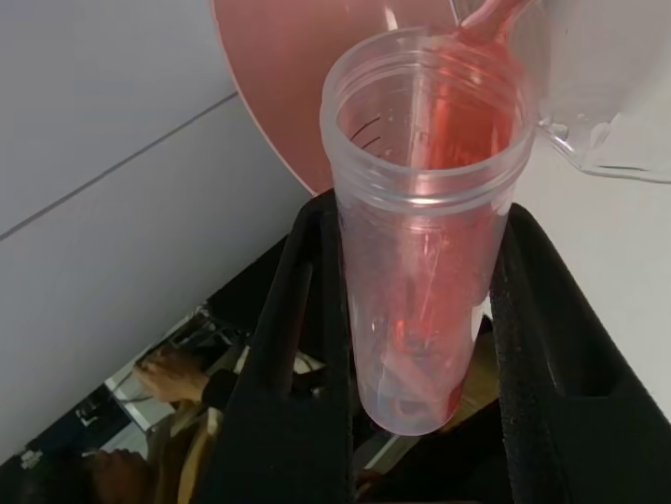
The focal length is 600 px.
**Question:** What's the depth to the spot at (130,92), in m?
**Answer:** 0.358 m

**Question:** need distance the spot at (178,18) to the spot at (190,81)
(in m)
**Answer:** 0.056 m

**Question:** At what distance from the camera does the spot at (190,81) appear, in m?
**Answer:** 0.394 m

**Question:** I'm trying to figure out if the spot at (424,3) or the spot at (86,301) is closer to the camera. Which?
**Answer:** the spot at (424,3)

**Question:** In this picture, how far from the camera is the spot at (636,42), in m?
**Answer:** 0.215 m

